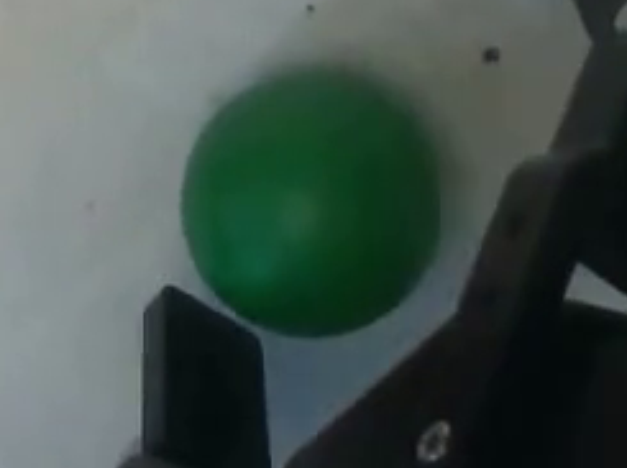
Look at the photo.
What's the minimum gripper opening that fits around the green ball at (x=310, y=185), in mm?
41 mm.
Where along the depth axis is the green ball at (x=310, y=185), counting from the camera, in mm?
236 mm.
